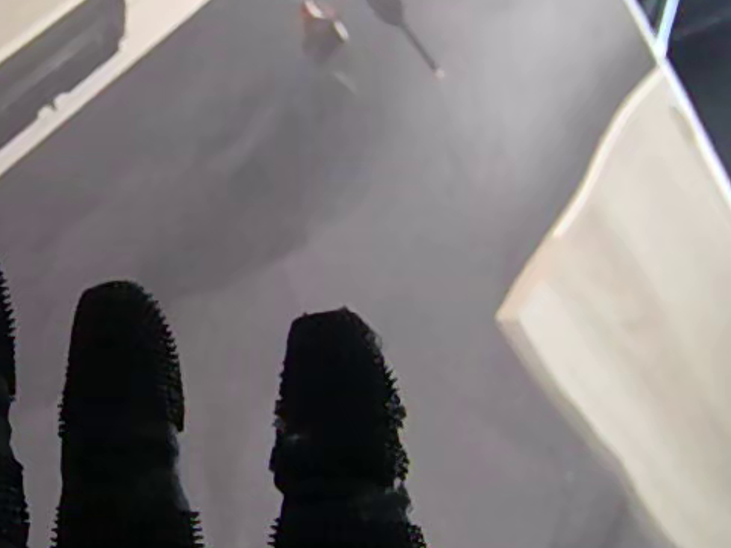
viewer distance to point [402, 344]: 31 inches.
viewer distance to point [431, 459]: 31 inches.
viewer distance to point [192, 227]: 25 inches.
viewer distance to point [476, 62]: 37 inches.
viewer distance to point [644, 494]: 40 inches.
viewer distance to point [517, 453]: 35 inches.
